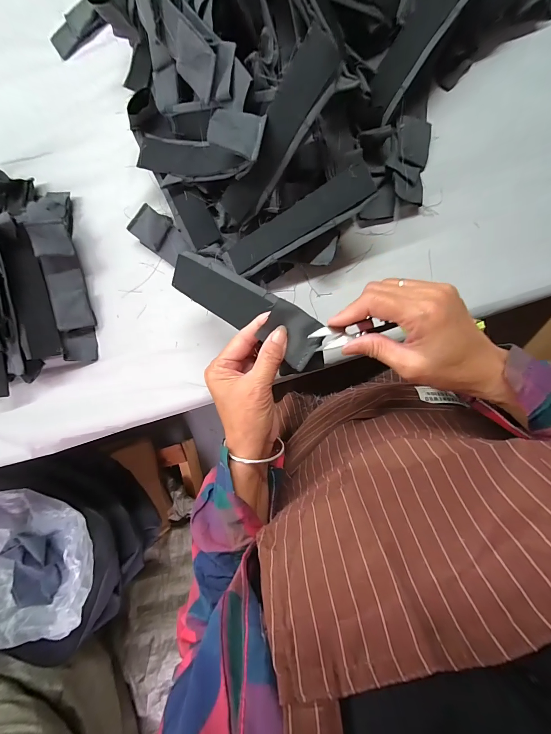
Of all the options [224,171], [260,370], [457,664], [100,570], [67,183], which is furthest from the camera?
[100,570]

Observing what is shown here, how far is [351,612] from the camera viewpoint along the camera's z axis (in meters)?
0.162

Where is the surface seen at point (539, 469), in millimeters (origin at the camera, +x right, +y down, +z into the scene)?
(157, 61, 186)

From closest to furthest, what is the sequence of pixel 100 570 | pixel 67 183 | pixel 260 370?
pixel 260 370, pixel 67 183, pixel 100 570

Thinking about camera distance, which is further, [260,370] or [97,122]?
[97,122]

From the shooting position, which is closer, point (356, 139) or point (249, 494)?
point (249, 494)

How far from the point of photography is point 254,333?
27.2cm

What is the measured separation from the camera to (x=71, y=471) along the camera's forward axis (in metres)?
0.786

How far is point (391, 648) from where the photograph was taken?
0.145 metres

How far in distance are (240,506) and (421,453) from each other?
156 millimetres

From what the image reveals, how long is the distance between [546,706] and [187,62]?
529mm

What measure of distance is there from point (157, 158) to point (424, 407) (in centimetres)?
45.0

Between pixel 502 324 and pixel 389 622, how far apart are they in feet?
1.877

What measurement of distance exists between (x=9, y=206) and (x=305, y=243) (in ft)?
1.396

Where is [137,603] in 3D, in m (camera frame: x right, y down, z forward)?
(-0.477, 0.819, 1.090)

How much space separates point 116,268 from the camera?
0.453 metres

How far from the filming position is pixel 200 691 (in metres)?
0.184

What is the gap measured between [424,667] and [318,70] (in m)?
0.409

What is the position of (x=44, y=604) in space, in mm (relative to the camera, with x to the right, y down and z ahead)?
(-539, 553, 731)

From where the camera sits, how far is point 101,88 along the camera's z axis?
0.458m

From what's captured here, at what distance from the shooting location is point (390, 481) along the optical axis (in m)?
0.209

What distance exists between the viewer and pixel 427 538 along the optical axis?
7.19 inches

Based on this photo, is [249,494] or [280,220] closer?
[249,494]
